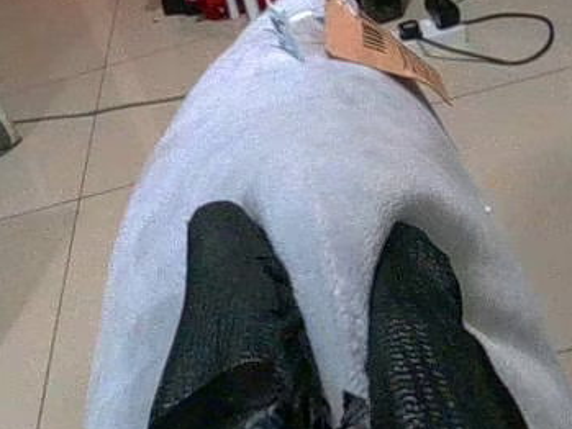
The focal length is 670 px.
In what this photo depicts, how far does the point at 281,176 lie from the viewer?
0.088 meters

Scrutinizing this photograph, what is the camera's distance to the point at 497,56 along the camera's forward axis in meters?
1.218

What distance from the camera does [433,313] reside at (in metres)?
0.067

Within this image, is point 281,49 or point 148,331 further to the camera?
point 281,49

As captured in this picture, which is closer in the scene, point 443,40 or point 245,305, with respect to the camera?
point 245,305

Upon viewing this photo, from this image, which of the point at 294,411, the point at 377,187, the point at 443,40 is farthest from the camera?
the point at 443,40

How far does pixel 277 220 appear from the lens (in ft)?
0.264

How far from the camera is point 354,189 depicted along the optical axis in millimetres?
82

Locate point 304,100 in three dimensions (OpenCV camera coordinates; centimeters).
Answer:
(0.3, -2.2, 12.7)

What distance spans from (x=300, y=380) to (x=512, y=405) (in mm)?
19

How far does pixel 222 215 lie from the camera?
8.5 centimetres

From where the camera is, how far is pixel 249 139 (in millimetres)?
113

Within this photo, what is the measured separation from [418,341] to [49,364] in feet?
3.187

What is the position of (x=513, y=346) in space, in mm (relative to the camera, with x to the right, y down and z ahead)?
(35, 20, 105)

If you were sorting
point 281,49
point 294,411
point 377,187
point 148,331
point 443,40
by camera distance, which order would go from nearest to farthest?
1. point 294,411
2. point 377,187
3. point 148,331
4. point 281,49
5. point 443,40

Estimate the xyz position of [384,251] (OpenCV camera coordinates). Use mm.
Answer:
(11, 4, 76)

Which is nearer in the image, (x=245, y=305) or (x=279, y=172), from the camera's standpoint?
(x=245, y=305)

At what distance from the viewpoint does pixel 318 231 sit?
0.074 metres

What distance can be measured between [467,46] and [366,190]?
127.0cm

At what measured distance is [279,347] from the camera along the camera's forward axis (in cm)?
6.2

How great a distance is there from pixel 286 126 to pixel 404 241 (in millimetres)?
40
